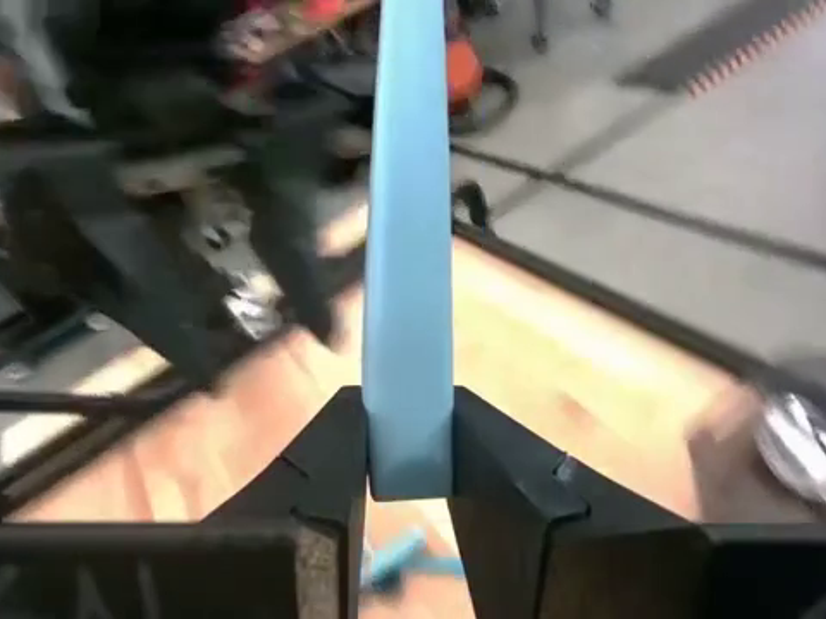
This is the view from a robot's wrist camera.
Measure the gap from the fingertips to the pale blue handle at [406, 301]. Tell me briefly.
From the end effector fingertips to the pale blue handle at [406, 301] it is 2.5 centimeters.
